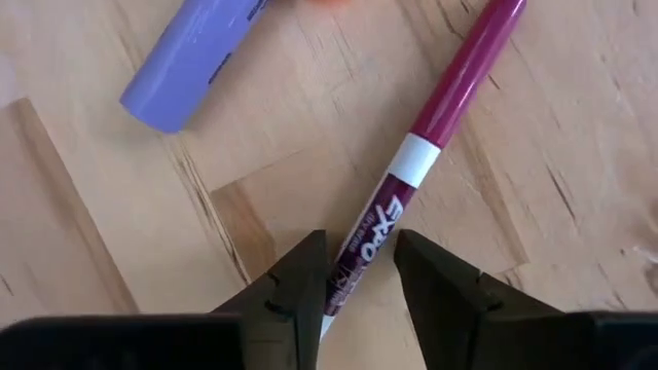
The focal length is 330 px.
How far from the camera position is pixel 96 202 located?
89 mm

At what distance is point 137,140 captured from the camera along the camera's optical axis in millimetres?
89

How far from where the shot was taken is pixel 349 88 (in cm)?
8.5

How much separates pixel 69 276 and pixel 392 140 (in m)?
0.093

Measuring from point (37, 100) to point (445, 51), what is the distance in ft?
0.352

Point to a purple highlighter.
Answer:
(195, 62)

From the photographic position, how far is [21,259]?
8.9 cm

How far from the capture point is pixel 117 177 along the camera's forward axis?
8.9 centimetres

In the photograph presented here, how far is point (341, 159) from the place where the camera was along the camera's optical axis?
0.087m

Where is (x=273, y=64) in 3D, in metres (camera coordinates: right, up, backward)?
(-0.015, 0.031, -0.085)

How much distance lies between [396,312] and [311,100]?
63mm

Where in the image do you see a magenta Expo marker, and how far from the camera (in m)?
(432, 144), 0.083 m

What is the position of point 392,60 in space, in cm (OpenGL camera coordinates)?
(1.4, 3.2, -8.4)

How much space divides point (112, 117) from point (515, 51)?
10.5cm

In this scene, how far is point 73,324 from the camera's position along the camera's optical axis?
3.5cm

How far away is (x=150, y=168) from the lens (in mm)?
89
